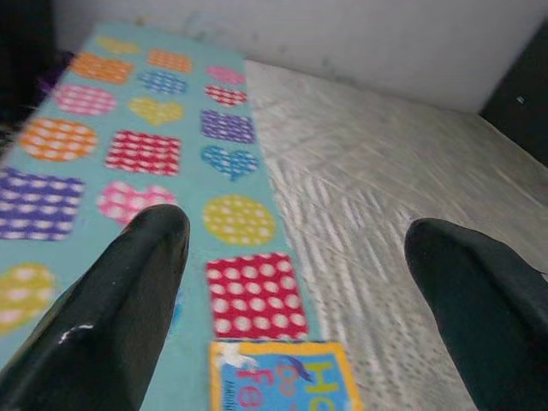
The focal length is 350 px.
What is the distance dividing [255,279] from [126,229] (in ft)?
1.504

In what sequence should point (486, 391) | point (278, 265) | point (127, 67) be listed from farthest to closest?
point (127, 67), point (278, 265), point (486, 391)

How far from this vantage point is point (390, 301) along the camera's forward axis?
23.00 inches

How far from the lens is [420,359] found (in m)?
0.513

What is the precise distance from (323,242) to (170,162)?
13.36 inches

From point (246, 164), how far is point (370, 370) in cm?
47.6

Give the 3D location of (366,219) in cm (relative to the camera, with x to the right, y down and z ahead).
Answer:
(18.7, 2.8, 74.5)

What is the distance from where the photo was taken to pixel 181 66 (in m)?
1.064

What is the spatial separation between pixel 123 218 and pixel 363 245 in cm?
43.3

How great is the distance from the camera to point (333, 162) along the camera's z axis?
2.961ft

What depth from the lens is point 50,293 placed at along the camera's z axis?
1.404ft

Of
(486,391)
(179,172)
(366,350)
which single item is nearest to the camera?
(486,391)

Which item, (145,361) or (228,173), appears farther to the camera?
(228,173)

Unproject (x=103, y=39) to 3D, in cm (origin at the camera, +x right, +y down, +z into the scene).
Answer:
(-51.6, -49.2, 101.8)

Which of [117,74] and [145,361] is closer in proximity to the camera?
[145,361]

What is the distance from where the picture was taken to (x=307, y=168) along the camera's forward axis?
84.1cm

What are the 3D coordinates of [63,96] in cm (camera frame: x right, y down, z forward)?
(-46.6, -24.0, 75.0)

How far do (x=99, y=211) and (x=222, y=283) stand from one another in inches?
9.07

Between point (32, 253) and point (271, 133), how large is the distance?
611 mm

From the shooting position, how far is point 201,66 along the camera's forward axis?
1.118 metres

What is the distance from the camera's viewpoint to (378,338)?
51.9 centimetres

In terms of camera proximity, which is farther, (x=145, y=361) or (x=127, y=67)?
(x=127, y=67)

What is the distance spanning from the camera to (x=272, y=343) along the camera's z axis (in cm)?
45.1
